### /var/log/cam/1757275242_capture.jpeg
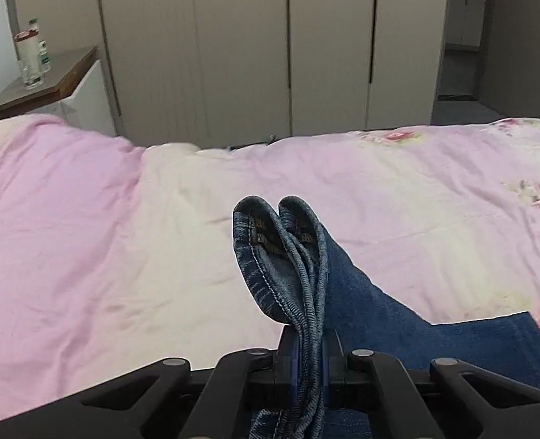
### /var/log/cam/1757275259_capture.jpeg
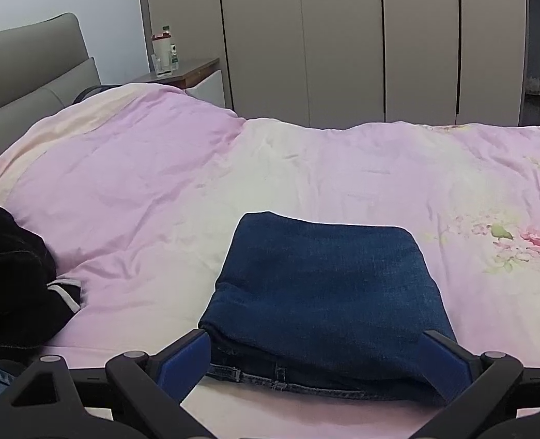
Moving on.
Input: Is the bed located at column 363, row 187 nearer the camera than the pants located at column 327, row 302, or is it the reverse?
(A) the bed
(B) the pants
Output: (B)
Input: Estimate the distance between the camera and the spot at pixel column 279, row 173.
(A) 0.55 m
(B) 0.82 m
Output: (B)
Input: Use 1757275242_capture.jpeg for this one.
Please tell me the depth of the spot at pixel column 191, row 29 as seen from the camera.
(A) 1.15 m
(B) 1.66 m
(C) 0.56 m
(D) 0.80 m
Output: (B)
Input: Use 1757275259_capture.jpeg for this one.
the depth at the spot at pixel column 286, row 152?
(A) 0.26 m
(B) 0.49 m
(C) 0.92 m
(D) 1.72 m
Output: (C)
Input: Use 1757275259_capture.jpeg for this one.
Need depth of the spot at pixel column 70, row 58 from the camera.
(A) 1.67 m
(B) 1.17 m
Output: (B)
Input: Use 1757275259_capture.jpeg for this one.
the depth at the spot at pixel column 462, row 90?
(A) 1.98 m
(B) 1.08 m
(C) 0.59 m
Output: (A)
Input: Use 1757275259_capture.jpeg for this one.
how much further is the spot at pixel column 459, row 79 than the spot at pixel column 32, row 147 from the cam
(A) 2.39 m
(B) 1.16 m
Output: (B)
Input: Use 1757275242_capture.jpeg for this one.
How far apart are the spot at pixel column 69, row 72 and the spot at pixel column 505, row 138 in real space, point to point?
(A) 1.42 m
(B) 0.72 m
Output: (A)
